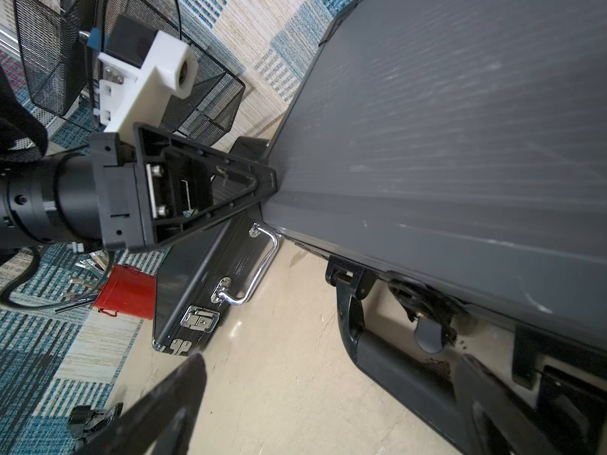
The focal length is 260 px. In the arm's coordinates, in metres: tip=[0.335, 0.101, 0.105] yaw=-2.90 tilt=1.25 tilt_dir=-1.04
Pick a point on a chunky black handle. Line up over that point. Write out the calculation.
Chunky black handle: pixel (397, 366)
Going straight down, the gripper lands at: (424, 395)
Error right in the picture ≈ -0.013 m
Error up in the picture ≈ 0.015 m
Picture right, in the arm's axes = (cos(yaw), sin(yaw)) = (cos(-2.90), sin(-2.90)) = (-0.971, -0.239)
Picture up, in the arm's axes = (-sin(yaw), cos(yaw)) = (0.239, -0.971)
Move = error right * picture right + error up * picture up = -0.013 * (-0.971, -0.239) + 0.015 * (0.239, -0.971) = (0.016, -0.011) m
Target = tip + move = (0.335, 0.101) + (0.016, -0.011) = (0.351, 0.090) m
Length of the move = sqrt(0.016^2 + (-0.011)^2) = 0.019 m
Already lined up (within 0.02 m)? 0.019 < 0.02, so yes
